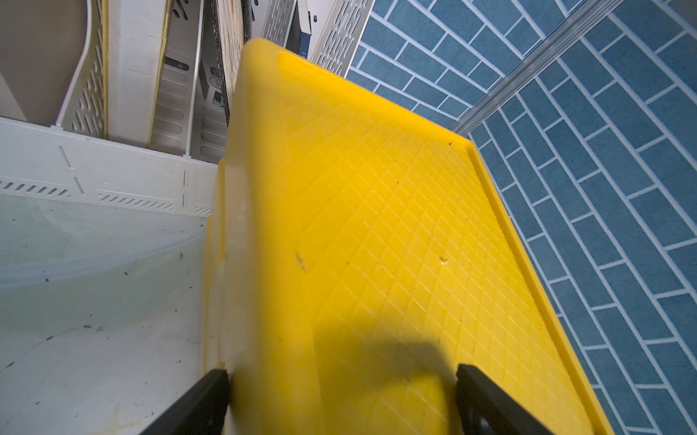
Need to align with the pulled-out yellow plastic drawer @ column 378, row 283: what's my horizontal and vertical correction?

Move the gripper 1 centimetre to the right and 3 centimetres up.

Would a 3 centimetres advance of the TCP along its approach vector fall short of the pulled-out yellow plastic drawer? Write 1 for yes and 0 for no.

0

